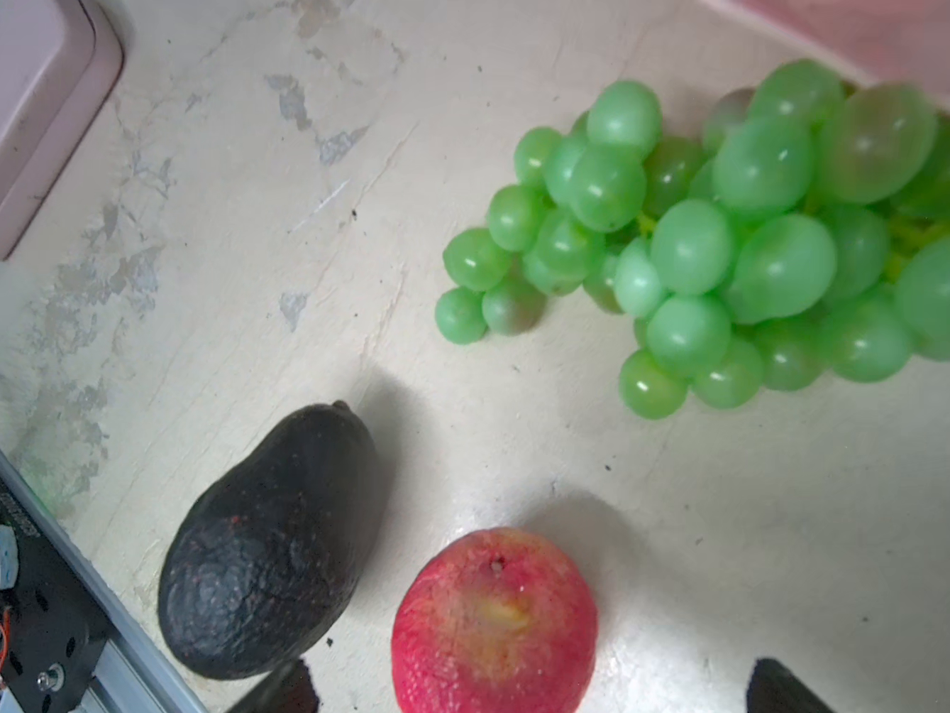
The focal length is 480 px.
**Question:** left or right: which way does the red apple at (497, 616) go to reach the avocado at (270, 548)?
**Answer:** left

**Question:** Is the avocado at (270, 548) narrow enough for a 3 cm grip? (yes/no)
**Answer:** no

